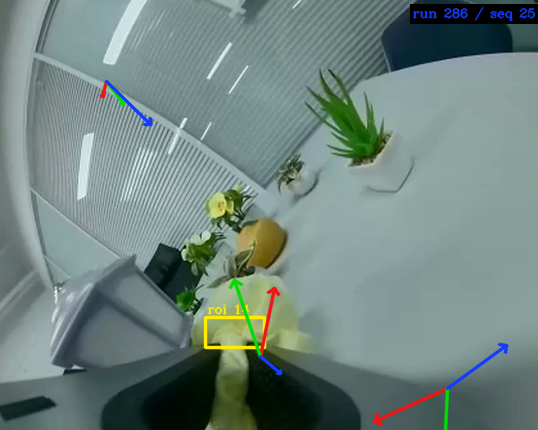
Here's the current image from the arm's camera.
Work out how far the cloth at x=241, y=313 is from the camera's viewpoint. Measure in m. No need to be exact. 0.11m
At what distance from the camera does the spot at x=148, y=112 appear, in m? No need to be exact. 0.75m
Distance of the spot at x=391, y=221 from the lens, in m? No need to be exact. 0.18m
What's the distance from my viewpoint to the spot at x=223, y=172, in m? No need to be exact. 0.88m
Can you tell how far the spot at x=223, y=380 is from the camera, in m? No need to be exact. 0.08m
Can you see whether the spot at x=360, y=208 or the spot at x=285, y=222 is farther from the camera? the spot at x=285, y=222
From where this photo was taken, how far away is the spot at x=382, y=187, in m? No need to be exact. 0.21m
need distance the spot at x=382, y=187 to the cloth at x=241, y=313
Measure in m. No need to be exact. 0.20m
